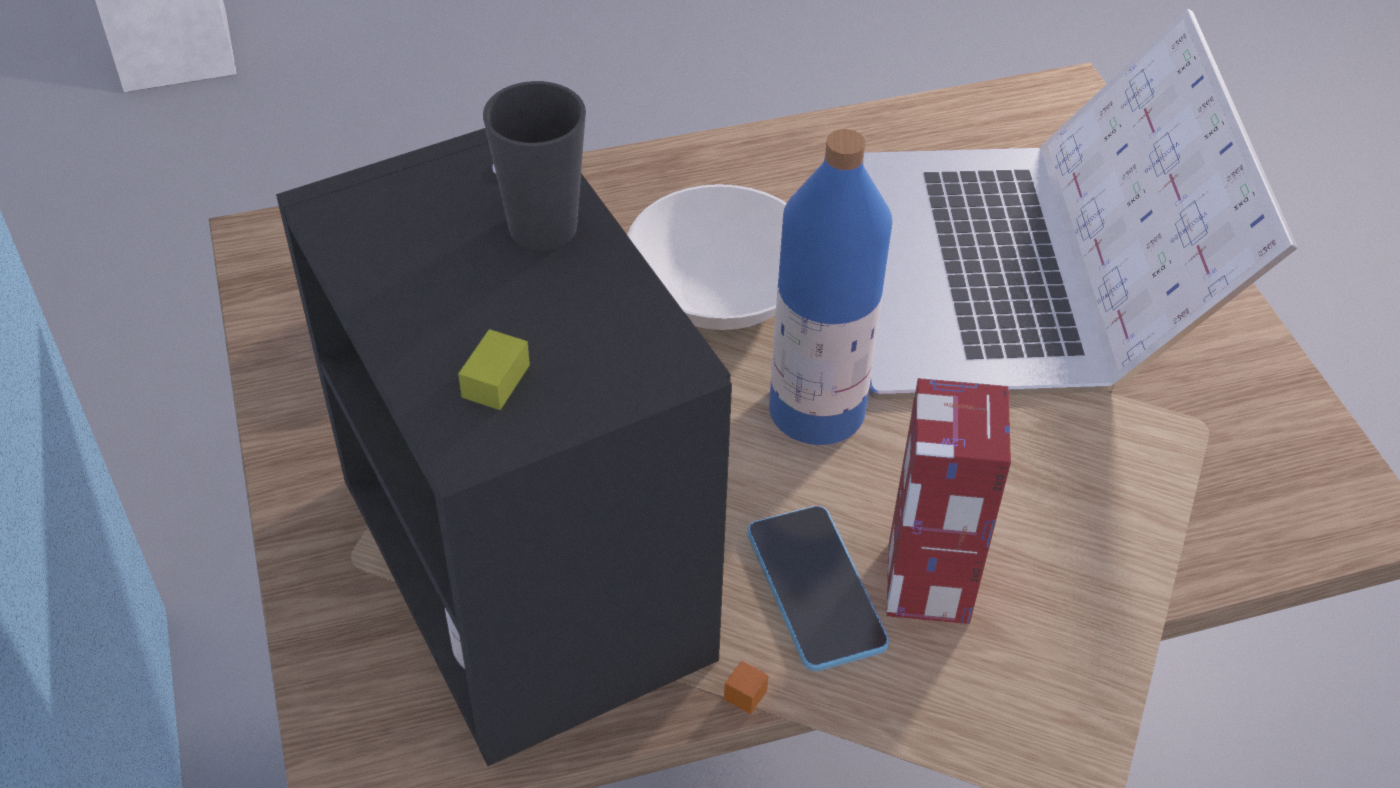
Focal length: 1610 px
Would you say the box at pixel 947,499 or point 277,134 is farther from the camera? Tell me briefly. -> Point 277,134 is deeper.
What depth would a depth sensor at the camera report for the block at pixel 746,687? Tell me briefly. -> The camera is 124 cm from the block at pixel 746,687.
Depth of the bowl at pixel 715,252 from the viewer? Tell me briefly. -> Depth: 159 cm.
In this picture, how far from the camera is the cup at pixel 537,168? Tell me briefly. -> Estimated at 105 cm.
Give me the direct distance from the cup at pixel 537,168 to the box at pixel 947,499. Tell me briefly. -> 39 cm or so.
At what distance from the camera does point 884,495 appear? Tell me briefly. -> The depth is 140 cm.
